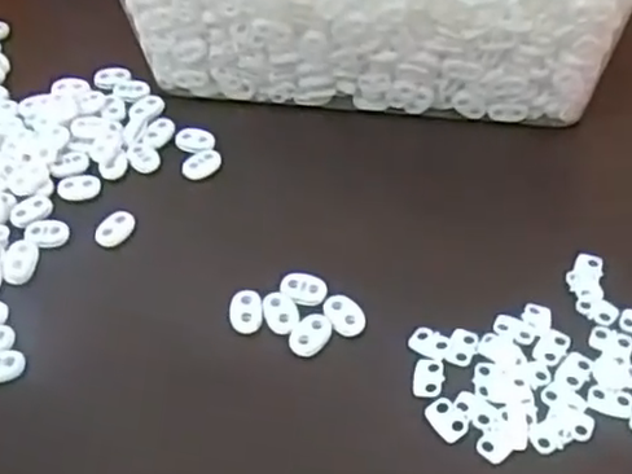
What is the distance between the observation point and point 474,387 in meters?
0.36

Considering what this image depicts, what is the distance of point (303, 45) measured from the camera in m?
0.45

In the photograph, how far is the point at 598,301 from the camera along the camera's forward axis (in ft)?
1.26

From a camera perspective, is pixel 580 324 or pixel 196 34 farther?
pixel 196 34

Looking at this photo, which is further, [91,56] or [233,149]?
[91,56]

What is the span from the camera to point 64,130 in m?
0.47

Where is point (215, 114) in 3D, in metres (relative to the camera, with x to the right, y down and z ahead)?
(-0.059, -0.072, 0.482)

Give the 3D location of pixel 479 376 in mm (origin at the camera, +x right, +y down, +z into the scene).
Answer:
(72, 61, 360)

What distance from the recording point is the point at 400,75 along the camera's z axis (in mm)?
457

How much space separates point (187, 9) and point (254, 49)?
0.140 ft

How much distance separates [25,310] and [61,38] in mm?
410

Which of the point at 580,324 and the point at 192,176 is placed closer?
the point at 580,324

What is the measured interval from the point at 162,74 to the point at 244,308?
17.6 centimetres

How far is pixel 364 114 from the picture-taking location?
19.20 inches

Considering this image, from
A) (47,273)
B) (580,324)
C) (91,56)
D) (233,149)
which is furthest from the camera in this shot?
(91,56)

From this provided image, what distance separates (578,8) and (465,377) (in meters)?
0.19

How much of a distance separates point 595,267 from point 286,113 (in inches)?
7.79

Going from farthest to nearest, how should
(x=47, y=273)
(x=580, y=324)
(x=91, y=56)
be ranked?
1. (x=91, y=56)
2. (x=47, y=273)
3. (x=580, y=324)

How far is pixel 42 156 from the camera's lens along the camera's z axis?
452mm

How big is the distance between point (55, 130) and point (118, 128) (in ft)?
0.12

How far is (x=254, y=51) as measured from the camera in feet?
1.50

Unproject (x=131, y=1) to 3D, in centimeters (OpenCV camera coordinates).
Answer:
(-10.1, -12.8, 44.6)

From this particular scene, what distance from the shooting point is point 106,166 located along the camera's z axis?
1.488 feet
